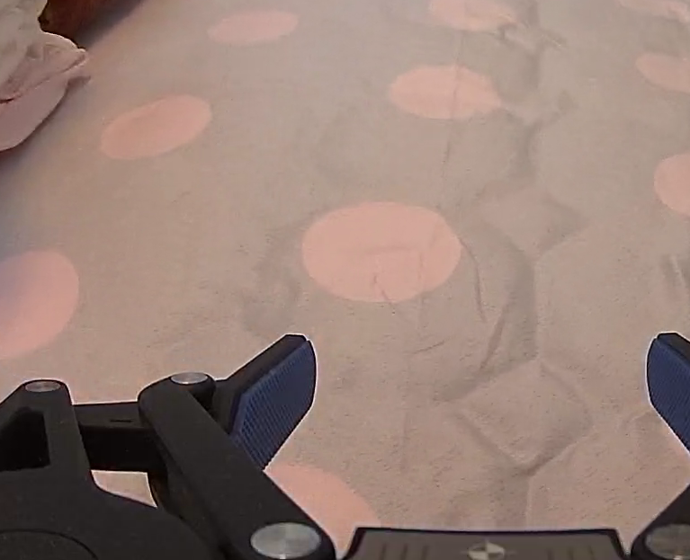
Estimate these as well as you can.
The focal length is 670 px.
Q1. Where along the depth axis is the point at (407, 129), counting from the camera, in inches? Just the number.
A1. 15.5

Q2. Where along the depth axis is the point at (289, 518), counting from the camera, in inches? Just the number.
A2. 2.8

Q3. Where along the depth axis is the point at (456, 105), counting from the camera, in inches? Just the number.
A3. 16.1

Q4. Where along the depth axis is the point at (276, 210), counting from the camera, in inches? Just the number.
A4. 13.5

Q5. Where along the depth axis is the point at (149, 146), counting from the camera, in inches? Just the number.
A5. 15.5

